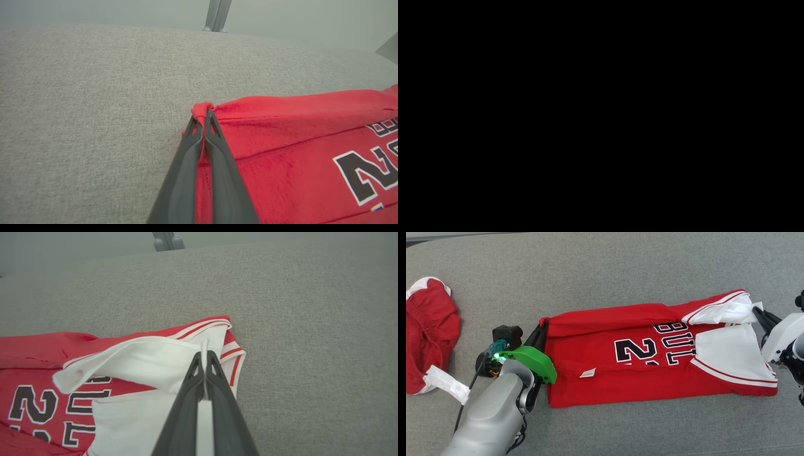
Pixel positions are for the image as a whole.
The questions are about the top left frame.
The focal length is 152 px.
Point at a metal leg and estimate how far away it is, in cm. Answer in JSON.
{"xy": [218, 15], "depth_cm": 54.2}
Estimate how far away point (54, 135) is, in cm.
11.7
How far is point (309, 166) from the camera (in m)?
0.135
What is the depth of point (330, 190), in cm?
12.6
